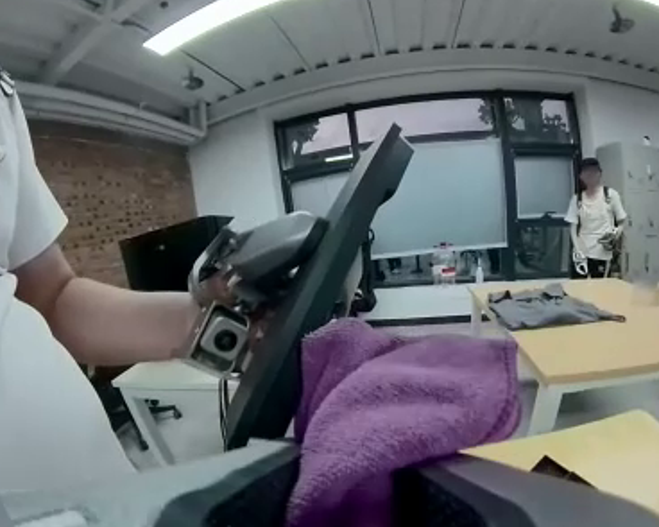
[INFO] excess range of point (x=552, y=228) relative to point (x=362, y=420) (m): 2.5
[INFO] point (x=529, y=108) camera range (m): 2.4
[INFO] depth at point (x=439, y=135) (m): 2.7
